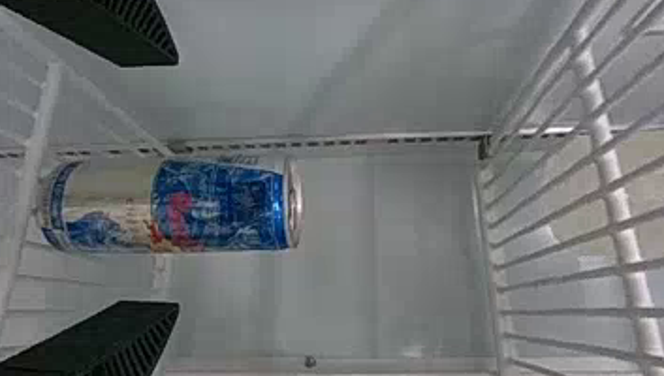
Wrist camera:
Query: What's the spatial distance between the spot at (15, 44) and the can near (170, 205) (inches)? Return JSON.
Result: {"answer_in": 4.6}
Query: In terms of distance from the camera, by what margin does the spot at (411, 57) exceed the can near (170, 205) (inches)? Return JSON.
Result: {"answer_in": 1.6}
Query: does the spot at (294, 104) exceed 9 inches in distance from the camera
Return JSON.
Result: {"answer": true}
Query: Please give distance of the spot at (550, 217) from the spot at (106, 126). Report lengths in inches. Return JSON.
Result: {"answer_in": 11.8}
